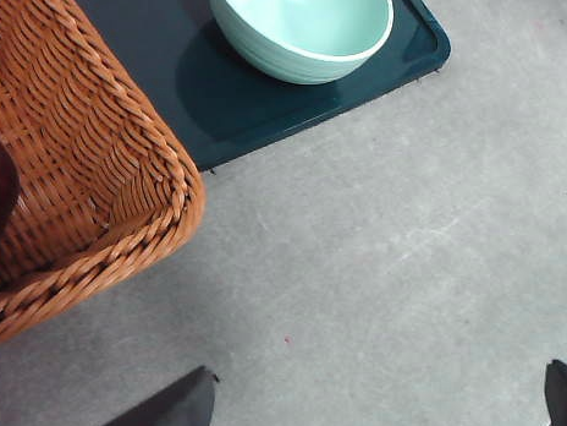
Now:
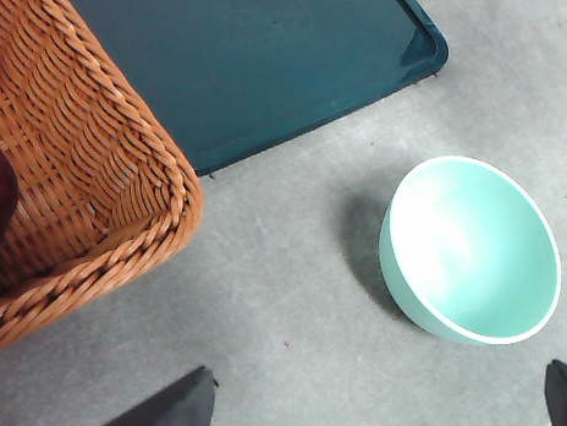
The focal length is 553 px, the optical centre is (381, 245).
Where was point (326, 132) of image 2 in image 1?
[327, 128]
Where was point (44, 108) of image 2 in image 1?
[45, 101]
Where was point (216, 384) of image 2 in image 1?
[217, 380]
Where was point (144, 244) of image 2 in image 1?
[145, 239]
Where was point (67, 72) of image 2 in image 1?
[68, 66]
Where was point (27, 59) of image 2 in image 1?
[27, 52]
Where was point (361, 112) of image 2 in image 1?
[362, 107]
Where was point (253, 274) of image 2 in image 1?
[254, 270]
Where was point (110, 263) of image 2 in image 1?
[111, 258]
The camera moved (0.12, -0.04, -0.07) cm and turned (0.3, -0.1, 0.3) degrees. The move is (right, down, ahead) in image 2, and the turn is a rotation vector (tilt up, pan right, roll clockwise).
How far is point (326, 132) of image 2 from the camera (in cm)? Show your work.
Same point in image 1: (327, 128)
Lens distortion: small
Corrected for the turn = (327, 128) rotated by (-0.3, 0.1, -0.3) degrees = (327, 131)
Shift in x = 327 − 326 = 1 px, too small to triangulate
Estimated depth ≈ 38.5 cm
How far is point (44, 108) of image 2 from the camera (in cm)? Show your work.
Same point in image 1: (45, 101)
Lens distortion: small
Corrected for the turn = (45, 101) rotated by (-0.3, 0.1, -0.3) degrees = (46, 106)
Shift in x = 46 − 44 = 2 px, too small to triangulate
Estimated depth ≈ 28.2 cm
